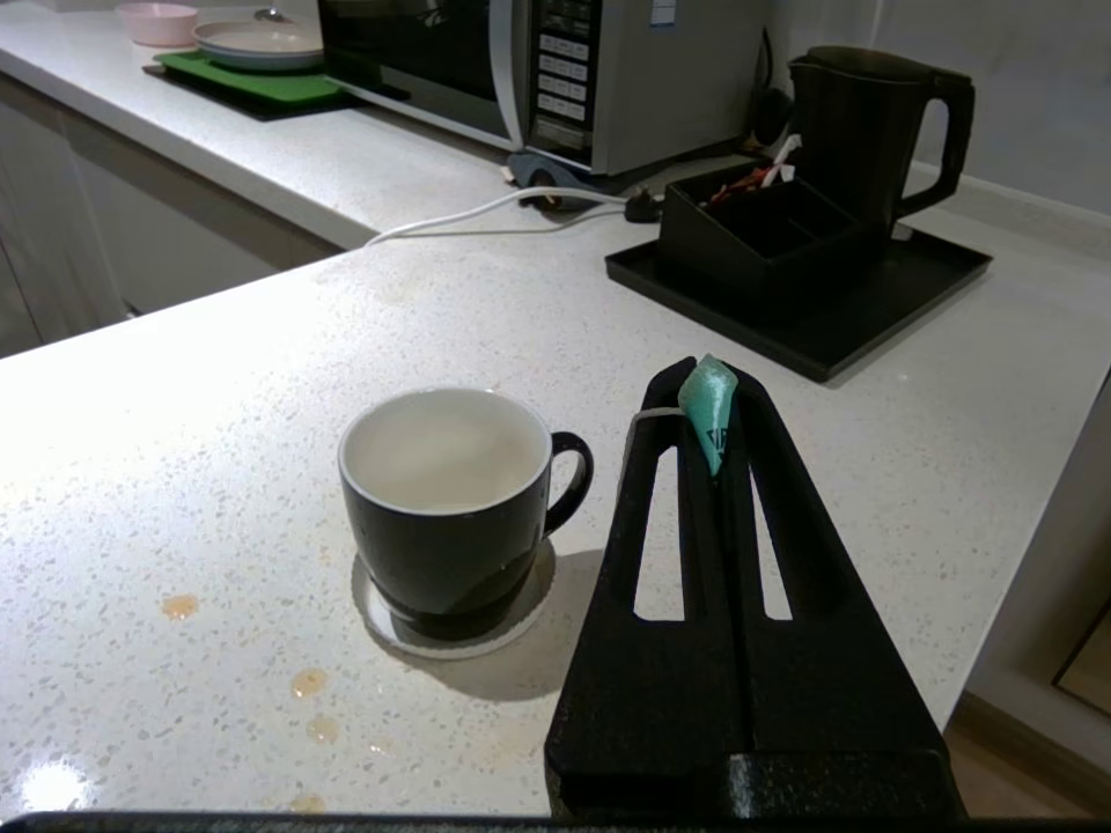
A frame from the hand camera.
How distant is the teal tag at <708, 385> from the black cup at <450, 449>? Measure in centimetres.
27.4 cm
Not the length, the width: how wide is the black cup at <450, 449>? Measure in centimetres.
10.0 cm
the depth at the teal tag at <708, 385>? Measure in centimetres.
10.9 cm
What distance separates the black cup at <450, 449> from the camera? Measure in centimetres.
36.3 cm
